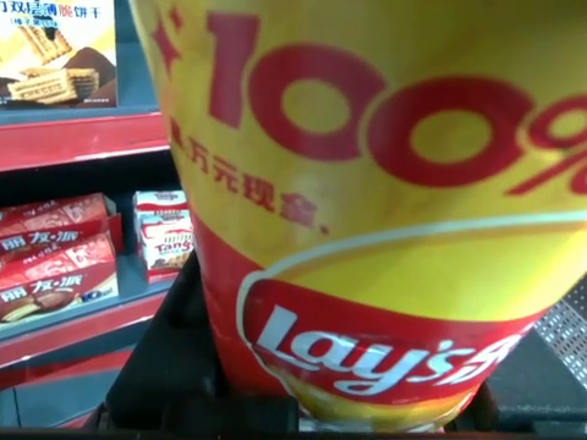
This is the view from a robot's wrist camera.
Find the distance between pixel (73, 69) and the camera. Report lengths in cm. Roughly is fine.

33

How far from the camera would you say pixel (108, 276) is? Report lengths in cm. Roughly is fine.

63

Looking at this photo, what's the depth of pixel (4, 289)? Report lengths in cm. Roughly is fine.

54

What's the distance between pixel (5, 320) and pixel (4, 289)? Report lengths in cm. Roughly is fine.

8

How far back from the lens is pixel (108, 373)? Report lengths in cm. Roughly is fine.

92

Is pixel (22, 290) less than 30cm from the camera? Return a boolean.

false

